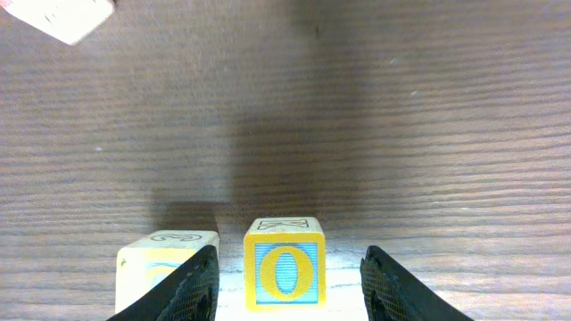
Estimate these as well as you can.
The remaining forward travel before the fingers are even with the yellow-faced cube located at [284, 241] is 0.7 cm.
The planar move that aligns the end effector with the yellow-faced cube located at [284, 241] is 0.0 cm left and 0.3 cm up.
